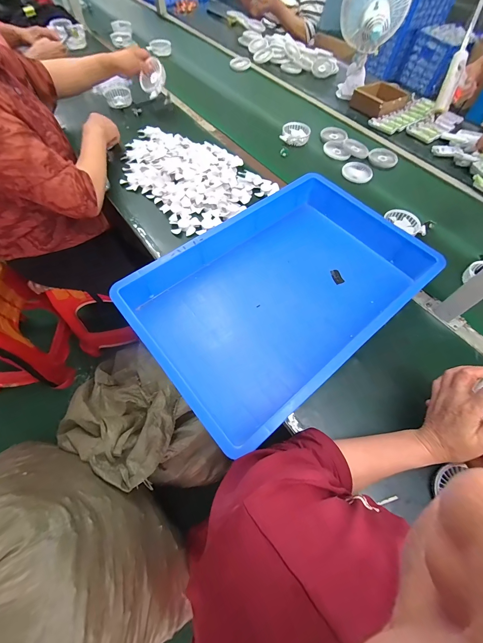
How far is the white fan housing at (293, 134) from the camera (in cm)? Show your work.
Edge pixels: (279, 135), (310, 135)
True span ≈ 9.8 cm
Apparent span = 310 - 279 = 31 px
Focal length ≈ 270 px
Depth = focal length × true span / apparent span = 270 × 9.8 / 31 = 85.4 cm
